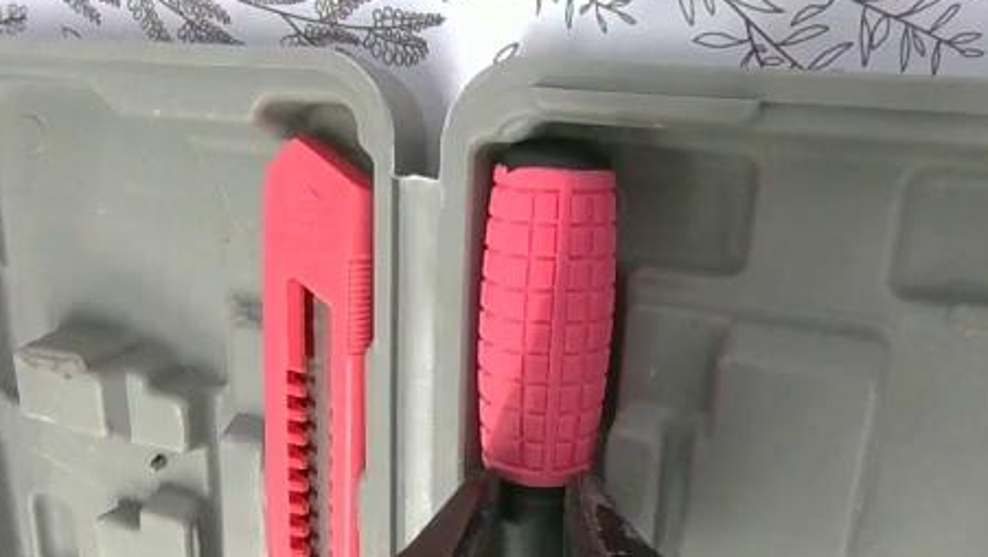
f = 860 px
To centre the grey case at <918, 345> in the photo, should the camera be panned left or right? Return JSON. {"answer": "right"}
If you covered the left half of this photo with your hand, would most of the grey case at <918, 345> still be visible? Return JSON. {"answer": "yes"}
